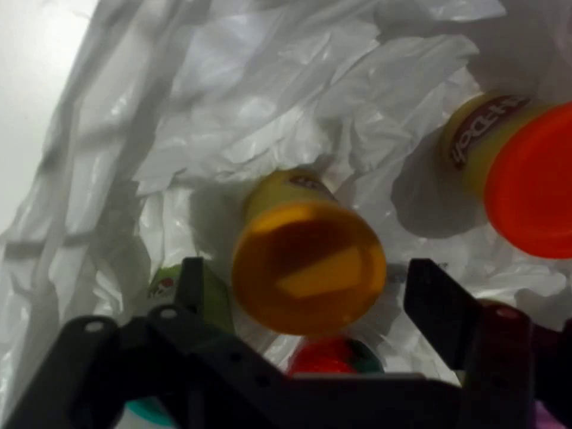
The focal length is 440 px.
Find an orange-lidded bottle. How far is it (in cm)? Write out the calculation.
Location: (301, 268)
Edges: (248, 315), (347, 210)
Size in pixels = sqrt((347 - 248)^2 + (315 - 210)^2) = 144 px
True size: about 4.9 cm
Distance from the camera = focal length * true size / size in pixels = 440 * 4.9 / 144 = 15.0 cm
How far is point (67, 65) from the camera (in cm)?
16.9
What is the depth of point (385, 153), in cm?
17.5
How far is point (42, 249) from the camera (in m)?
0.135
